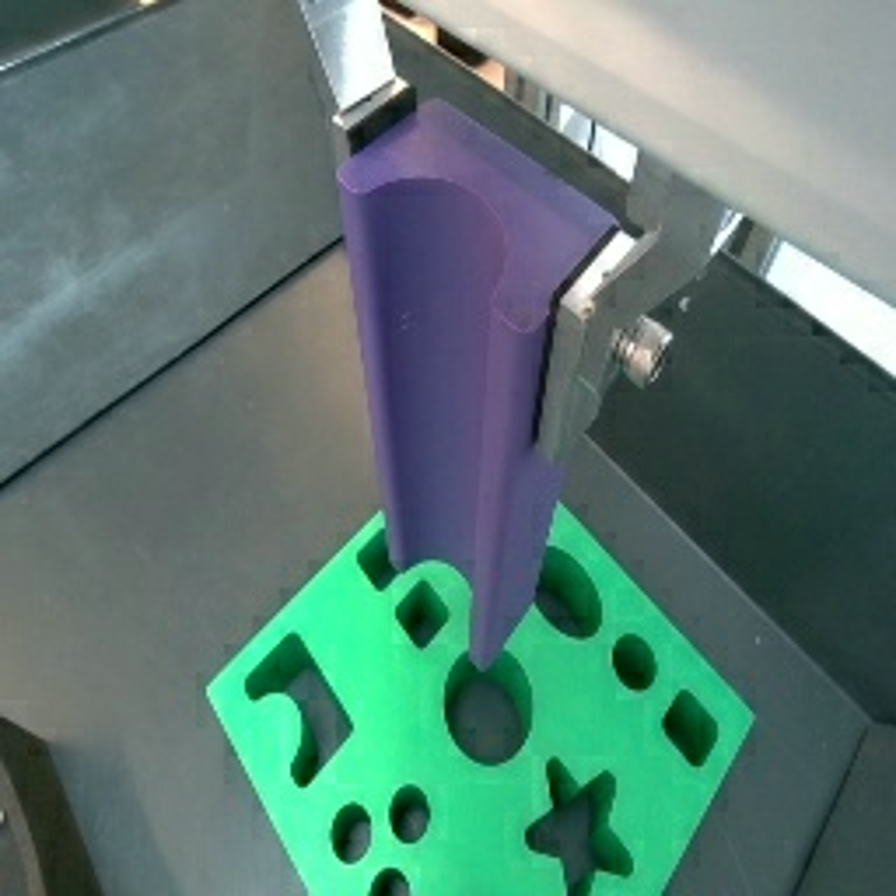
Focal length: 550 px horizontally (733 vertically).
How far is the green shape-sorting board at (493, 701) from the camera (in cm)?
32.2
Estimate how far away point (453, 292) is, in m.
0.142
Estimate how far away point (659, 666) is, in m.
0.328
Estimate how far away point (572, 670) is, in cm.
32.7
